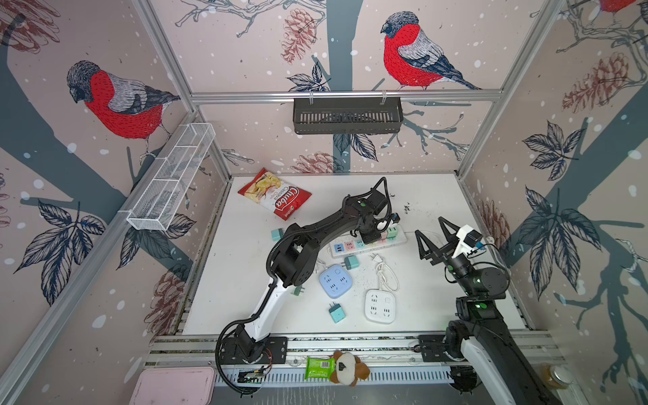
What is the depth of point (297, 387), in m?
0.693
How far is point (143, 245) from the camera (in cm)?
74.5
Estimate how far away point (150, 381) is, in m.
0.678
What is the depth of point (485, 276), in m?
0.559
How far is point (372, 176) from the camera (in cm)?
126.2
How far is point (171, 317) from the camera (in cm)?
85.5
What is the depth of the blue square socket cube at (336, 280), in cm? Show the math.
Edge pixels: (328, 266), (343, 294)
Real size ≈ 11.0 cm
Size in pixels = √((343 − 328)² + (294 − 266)²) = 32 px
Focal length ≈ 250 px
Depth = focal length × real size / size in pixels = 250 × 11.0 / 32 = 85.9 cm
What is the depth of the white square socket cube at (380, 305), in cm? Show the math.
Edge pixels: (365, 305), (396, 305)
Real size ≈ 10.3 cm
Size in pixels = 396 − 365 = 31 px
Depth = focal length × real size / size in pixels = 250 × 10.3 / 31 = 83.1 cm
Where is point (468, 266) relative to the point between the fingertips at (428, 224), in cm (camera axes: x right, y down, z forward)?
7.6, 10.0, -6.9
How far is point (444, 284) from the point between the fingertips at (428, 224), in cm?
17.6
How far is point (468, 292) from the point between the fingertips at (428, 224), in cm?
19.6
